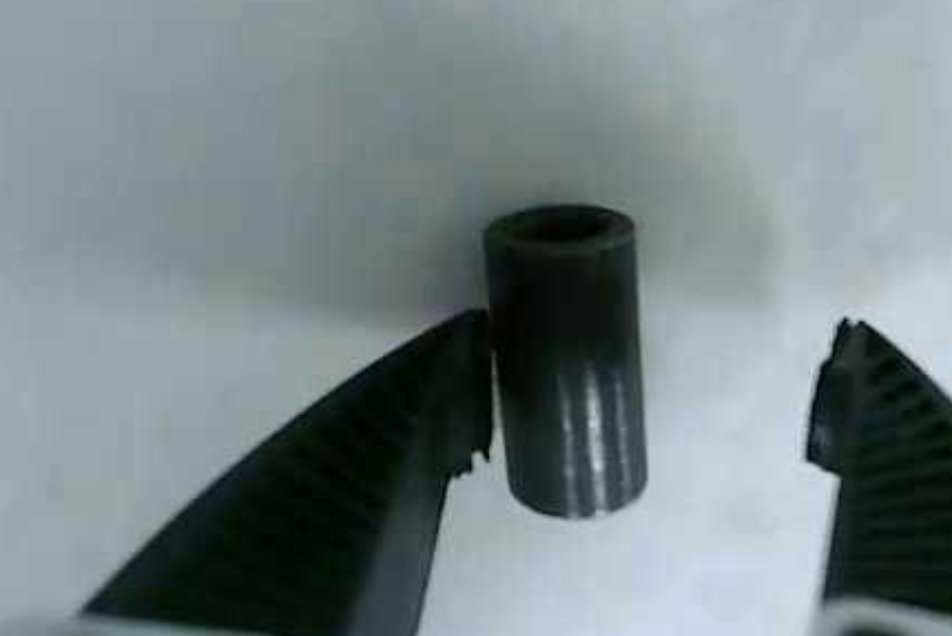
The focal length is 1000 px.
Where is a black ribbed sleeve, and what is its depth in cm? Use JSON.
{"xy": [567, 360], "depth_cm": 12.2}
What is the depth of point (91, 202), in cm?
12.6
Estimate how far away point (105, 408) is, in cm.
13.4
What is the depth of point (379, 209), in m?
0.130
